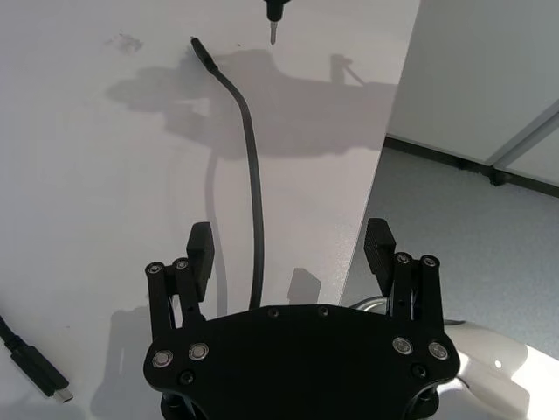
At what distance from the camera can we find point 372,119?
34.6 centimetres

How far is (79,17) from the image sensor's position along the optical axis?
1.268 feet

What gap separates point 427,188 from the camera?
1118 millimetres

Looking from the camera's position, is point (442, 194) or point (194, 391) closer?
point (194, 391)

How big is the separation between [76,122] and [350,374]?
31.2 cm

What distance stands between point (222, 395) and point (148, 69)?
34.3cm

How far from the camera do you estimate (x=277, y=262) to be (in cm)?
26.5

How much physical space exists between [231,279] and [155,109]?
0.590 feet

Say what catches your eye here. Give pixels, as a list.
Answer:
- data cable [252,176]

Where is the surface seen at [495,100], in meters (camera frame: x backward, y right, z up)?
(-0.812, 0.512, 0.249)

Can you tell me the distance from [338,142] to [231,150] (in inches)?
3.97

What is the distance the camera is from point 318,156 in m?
0.32

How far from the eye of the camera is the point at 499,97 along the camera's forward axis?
0.81 m

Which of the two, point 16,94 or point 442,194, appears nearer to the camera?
point 16,94

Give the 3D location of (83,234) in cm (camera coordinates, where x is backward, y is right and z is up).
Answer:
(-25.2, -14.6, -2.2)

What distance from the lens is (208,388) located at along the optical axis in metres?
0.09

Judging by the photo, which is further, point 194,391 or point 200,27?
point 200,27

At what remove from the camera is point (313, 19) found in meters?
0.41
